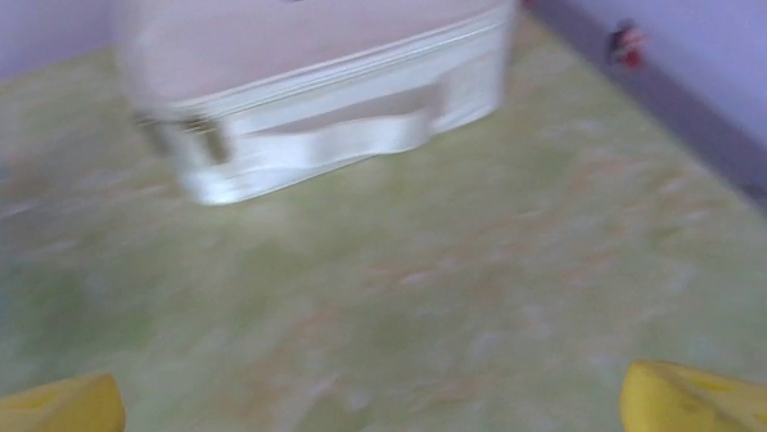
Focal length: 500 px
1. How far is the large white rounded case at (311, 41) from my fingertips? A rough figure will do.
The fingertips are 25 centimeters from the large white rounded case at (311, 41).
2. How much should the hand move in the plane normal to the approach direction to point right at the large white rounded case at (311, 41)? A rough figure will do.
To line the gripper up with the large white rounded case at (311, 41) in its own frame, it should move 3 centimeters left and 3 centimeters up.
